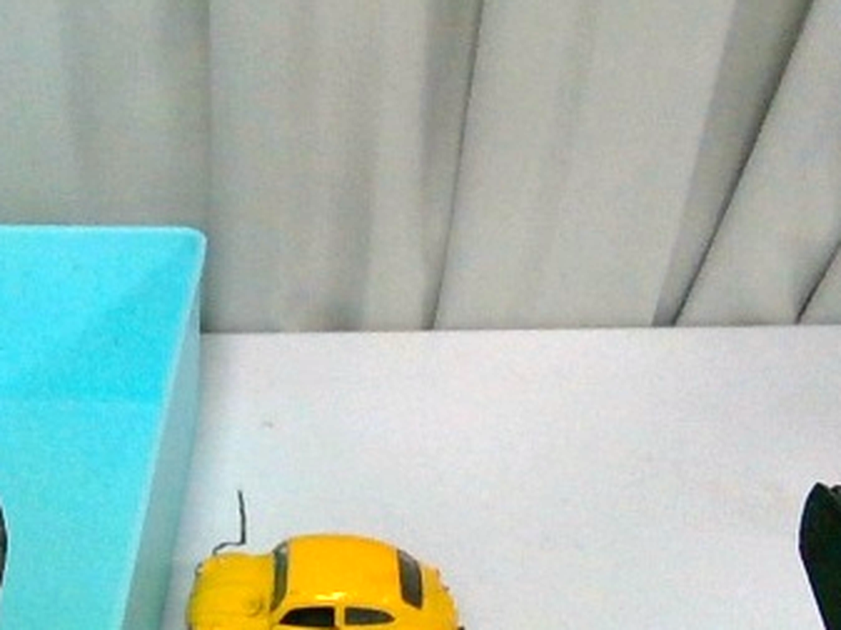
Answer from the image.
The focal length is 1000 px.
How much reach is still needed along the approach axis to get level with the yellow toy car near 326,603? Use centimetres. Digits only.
17.9
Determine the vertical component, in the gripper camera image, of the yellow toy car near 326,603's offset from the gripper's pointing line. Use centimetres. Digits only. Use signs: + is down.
21.3
